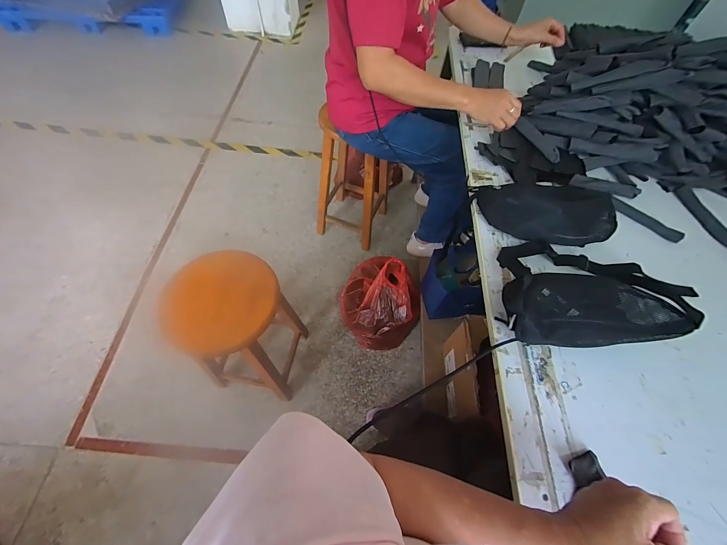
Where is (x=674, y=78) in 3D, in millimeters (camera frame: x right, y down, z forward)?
(682, -426, 683)

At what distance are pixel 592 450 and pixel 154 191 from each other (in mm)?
2045

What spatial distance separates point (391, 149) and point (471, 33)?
55.1cm

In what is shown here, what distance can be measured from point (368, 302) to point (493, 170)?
645mm

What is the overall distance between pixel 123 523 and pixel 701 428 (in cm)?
147.8

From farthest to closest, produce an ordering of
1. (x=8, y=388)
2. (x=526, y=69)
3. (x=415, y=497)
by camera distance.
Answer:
(x=8, y=388) → (x=526, y=69) → (x=415, y=497)

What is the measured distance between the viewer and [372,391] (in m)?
1.211

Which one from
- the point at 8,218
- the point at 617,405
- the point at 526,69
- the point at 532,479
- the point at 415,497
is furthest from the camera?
the point at 8,218

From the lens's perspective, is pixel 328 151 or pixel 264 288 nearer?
pixel 264 288

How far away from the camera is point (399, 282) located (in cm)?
114.0

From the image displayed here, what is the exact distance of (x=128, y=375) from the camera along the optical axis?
121.1 cm

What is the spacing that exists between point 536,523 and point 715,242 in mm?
795

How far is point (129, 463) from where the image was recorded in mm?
1052

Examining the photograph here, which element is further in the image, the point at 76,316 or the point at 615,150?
the point at 76,316

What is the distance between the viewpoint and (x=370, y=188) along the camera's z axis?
1.247m

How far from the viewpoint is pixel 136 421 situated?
3.732 ft

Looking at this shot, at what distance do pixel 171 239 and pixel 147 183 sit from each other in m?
0.509

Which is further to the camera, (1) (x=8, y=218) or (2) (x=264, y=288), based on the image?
(1) (x=8, y=218)

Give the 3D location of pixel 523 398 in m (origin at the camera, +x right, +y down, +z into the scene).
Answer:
(0.251, 0.198, 0.489)

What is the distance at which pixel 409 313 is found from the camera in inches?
46.63

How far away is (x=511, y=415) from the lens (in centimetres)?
47.5

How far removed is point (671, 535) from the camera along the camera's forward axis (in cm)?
27.9

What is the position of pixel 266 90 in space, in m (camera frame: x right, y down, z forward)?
(-0.686, -1.291, 2.211)
